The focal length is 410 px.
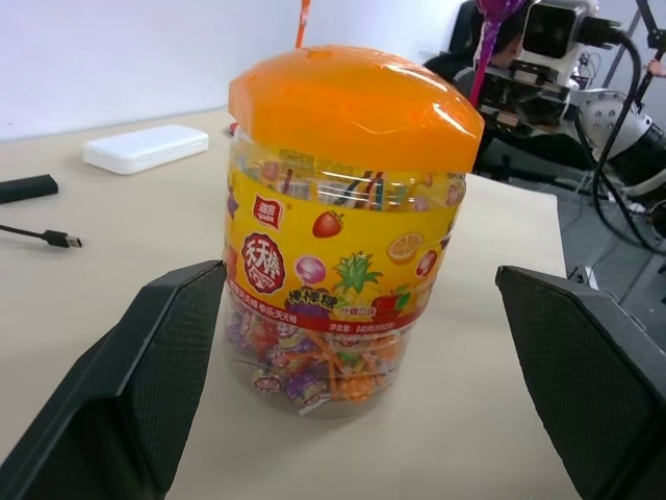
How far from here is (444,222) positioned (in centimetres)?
20.5

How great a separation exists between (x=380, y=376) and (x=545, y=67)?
11.12 inches

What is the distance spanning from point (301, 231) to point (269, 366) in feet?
0.314

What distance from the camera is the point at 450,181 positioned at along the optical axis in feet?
0.636

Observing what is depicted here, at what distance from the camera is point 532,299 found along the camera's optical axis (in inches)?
3.44

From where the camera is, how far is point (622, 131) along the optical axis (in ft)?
1.248

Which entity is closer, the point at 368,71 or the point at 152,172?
the point at 368,71

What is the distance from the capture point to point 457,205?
0.208 metres

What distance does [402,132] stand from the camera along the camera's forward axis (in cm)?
17.0

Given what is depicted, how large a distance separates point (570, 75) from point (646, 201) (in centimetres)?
16.3

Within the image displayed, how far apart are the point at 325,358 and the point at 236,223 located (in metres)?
0.090

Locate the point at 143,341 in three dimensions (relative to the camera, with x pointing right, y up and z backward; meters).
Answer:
(-0.029, -0.014, -0.063)

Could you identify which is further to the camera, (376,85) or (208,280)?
(376,85)

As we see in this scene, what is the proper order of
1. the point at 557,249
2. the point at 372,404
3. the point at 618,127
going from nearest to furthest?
1. the point at 372,404
2. the point at 618,127
3. the point at 557,249

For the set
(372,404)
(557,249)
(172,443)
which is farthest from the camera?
(557,249)

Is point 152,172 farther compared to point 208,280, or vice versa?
point 152,172

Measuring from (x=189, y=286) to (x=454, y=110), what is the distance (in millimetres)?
147

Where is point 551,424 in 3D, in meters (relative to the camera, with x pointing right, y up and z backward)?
(0.041, -0.033, -0.077)

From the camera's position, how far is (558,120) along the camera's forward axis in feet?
1.178

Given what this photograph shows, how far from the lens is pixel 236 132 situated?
20.9 centimetres

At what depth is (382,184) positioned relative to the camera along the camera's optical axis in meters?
0.181

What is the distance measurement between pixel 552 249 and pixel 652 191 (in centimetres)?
13.1

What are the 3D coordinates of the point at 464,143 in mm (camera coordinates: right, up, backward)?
(59, 49, -184)
